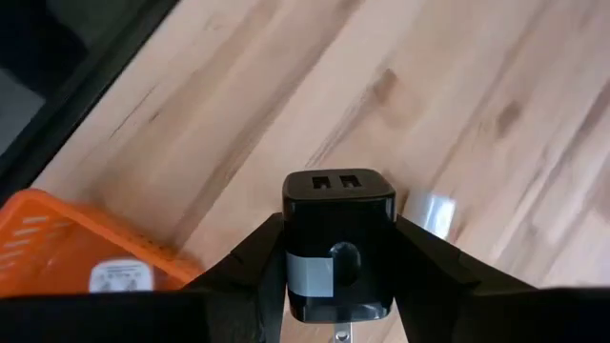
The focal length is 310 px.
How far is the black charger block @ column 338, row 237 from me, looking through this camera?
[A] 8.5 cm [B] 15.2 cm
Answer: A
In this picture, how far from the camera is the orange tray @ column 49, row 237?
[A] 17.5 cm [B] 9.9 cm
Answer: A
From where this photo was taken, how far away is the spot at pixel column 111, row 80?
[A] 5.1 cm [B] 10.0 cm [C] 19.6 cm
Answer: C
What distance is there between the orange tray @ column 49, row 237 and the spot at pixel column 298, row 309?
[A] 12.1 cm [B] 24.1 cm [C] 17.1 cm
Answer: C
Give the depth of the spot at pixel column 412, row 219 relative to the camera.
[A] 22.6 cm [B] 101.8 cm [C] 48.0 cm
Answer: A
